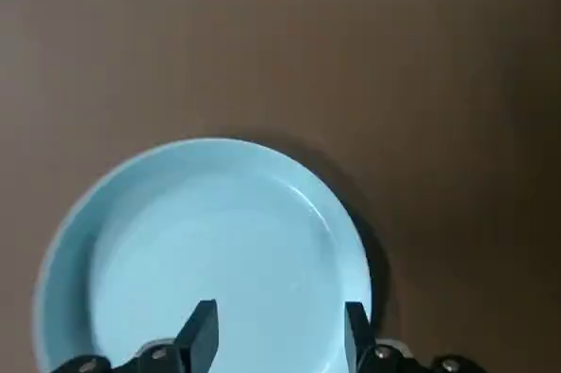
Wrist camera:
[request] How far is the blue plate located at (204, 261) from me, looking through this camera? Round it.
[reply] It's roughly 22 cm from the lens.
[request] Is the tool tip left of the blue plate located at (204, 261)? Answer yes or no.
[reply] No.
